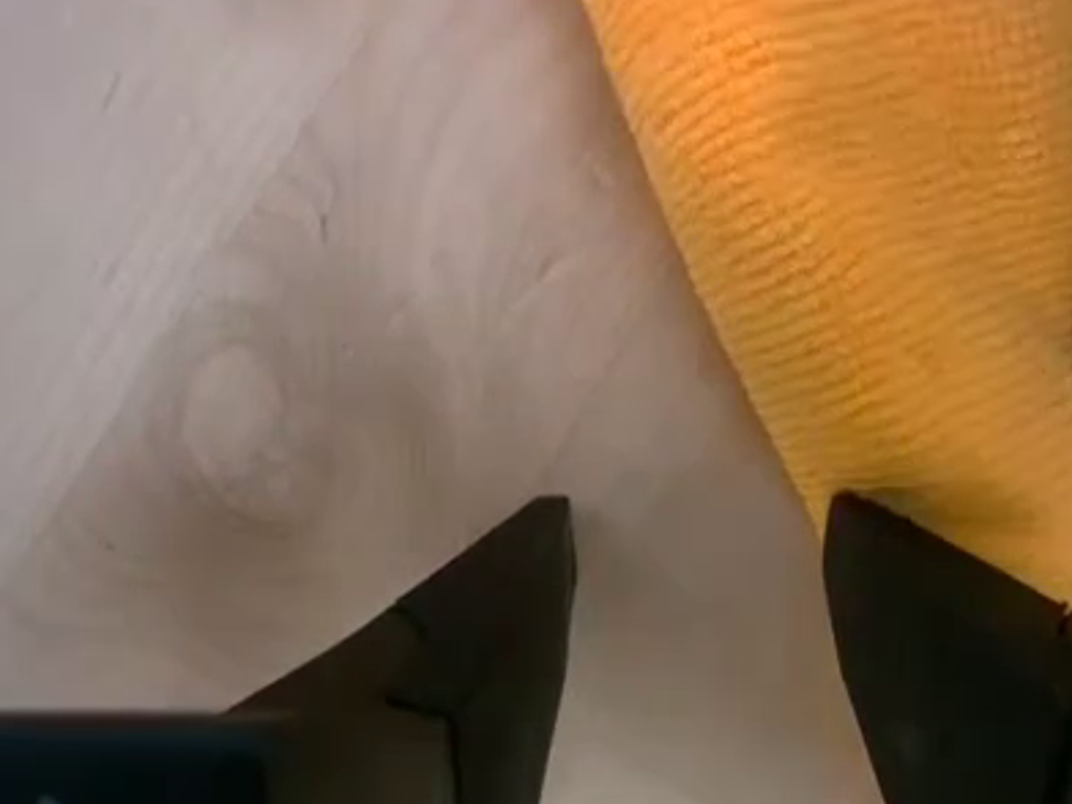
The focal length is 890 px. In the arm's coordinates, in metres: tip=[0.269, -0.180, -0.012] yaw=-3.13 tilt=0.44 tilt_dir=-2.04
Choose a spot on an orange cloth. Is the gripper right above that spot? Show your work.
Orange cloth: pixel (917, 69)
Where the gripper would land: (693, 552)
Gap right in the picture ≈ 0.019 m
Gap up in the picture ≈ 0.054 m
Picture right, in the arm's axes = (cos(yaw), sin(yaw)) = (cos(-3.13), sin(-3.13)) = (-1.000, -0.012)
Picture up, in the arm's axes = (-sin(yaw), cos(yaw)) = (0.012, -1.000)
Move = gap right · picture right + gap up · picture up = 0.019 · (-1.000, -0.012) + 0.054 · (0.012, -1.000) = (-0.018, -0.054) m
New position = tip + move = (0.269, -0.180) + (-0.018, -0.054) = (0.251, -0.234) m
Length of the move = √((-0.018)² + (-0.054)²) = 0.057 m
Lined up (within 0.02 m)? 0.057 ≥ 0.02, so no
